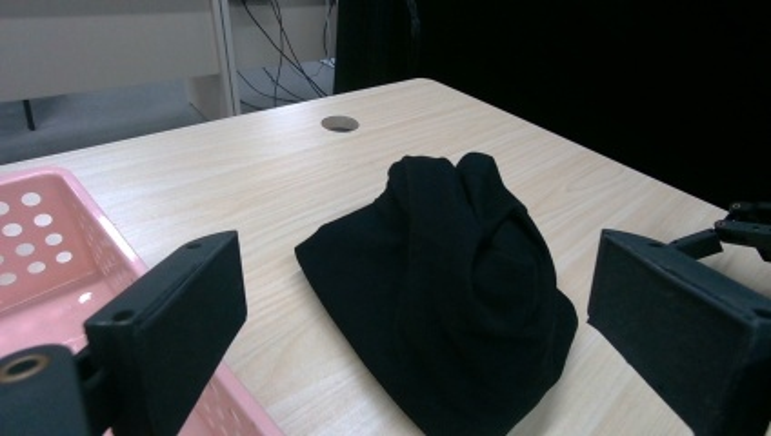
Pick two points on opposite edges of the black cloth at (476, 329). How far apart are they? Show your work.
Real span ≈ 17.0 cm
Edges: (381, 194), (531, 407)
Apparent span = sqrt((531 - 381)^2 + (407 - 194)^2) = 261 px
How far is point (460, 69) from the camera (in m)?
1.231
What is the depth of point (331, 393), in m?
0.233
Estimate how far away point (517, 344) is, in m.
0.182
